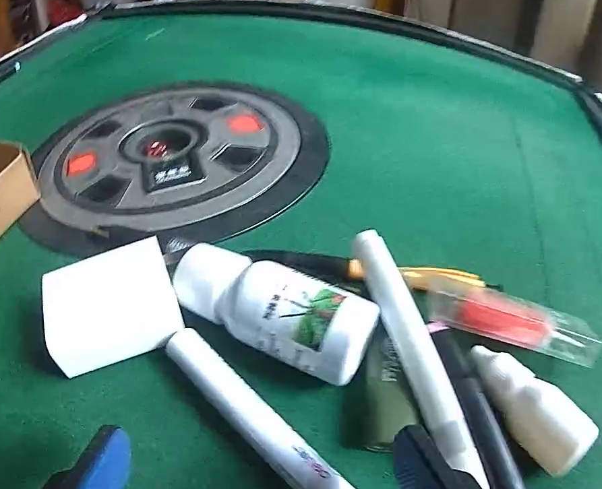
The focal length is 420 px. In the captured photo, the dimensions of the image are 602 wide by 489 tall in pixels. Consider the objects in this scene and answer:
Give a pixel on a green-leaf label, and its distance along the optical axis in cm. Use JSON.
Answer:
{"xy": [284, 316], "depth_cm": 14.3}

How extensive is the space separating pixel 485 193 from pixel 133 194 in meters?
0.230

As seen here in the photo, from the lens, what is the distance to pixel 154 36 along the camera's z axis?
50.6 centimetres

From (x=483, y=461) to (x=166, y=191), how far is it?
0.220 meters

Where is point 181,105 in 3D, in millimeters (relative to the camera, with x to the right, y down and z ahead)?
(-98, -121, 329)

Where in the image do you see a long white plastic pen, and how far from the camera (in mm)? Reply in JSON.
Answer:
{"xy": [298, 471], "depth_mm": 123}

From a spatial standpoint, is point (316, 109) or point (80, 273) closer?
point (80, 273)

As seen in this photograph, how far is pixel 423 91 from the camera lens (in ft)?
1.258

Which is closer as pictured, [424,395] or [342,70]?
[424,395]

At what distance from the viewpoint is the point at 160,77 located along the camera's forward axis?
0.385 metres

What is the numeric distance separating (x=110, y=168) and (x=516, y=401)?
0.273 m

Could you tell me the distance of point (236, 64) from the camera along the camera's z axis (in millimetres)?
407

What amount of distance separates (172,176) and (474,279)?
18.8cm

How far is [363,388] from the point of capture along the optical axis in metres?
0.159

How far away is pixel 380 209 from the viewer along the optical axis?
0.242 m

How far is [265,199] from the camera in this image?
241 mm

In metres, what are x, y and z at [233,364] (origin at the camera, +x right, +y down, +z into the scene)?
(-0.028, 0.049, 0.164)

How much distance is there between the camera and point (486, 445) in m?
0.130

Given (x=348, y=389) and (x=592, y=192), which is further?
(x=592, y=192)
